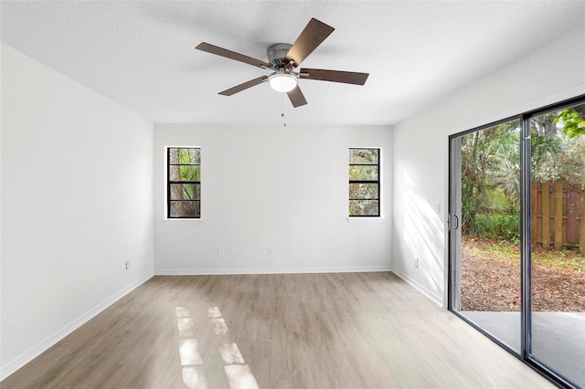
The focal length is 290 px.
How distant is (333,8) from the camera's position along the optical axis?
1792mm

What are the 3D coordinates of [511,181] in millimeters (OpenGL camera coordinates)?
(1928, 117, -2553)

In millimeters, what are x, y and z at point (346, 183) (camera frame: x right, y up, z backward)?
(918, 177, -4891)

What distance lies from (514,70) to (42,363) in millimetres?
4539

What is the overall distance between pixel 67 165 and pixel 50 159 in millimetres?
211

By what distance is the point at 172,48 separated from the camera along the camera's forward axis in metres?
2.27

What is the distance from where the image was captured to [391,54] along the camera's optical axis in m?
2.34

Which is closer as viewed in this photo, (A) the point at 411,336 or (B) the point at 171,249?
(A) the point at 411,336

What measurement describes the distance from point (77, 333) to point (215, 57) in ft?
9.43

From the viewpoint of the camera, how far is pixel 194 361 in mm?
2322

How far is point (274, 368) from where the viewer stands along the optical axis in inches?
87.8

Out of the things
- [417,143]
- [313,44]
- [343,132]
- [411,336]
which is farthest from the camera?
[343,132]

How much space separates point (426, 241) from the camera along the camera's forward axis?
3.81 m

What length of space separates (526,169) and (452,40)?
1201 mm

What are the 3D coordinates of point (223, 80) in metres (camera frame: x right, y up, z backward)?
(-0.69, 1.14, -2.89)

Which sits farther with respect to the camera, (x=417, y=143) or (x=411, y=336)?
(x=417, y=143)

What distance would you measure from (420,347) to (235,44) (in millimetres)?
2936

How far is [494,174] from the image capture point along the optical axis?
108 inches

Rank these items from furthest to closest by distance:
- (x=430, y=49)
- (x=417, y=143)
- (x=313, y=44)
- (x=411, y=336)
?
1. (x=417, y=143)
2. (x=411, y=336)
3. (x=430, y=49)
4. (x=313, y=44)

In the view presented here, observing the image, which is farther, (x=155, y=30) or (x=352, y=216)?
(x=352, y=216)

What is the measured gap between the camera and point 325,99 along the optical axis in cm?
350

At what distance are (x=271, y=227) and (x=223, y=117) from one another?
6.22 ft

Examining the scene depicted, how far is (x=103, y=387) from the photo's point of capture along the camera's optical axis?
202cm
